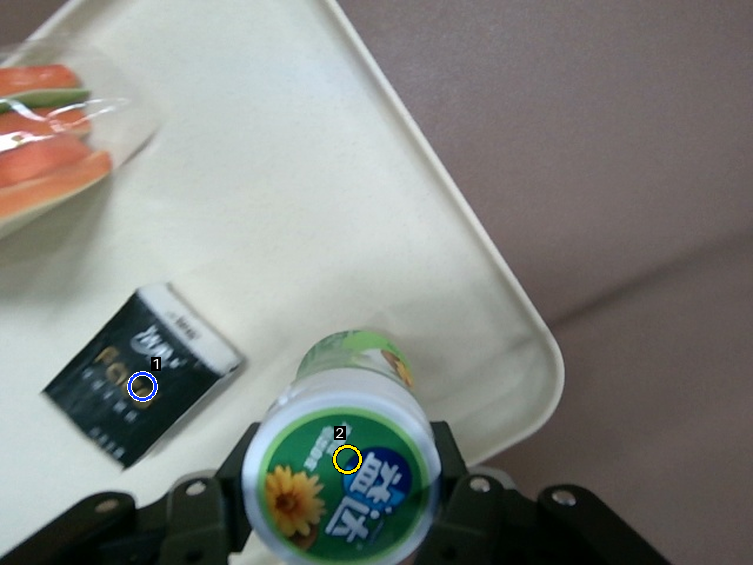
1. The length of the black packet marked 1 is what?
7.4cm
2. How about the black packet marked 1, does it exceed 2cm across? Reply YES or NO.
YES
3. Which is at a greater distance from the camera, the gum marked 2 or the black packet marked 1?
the black packet
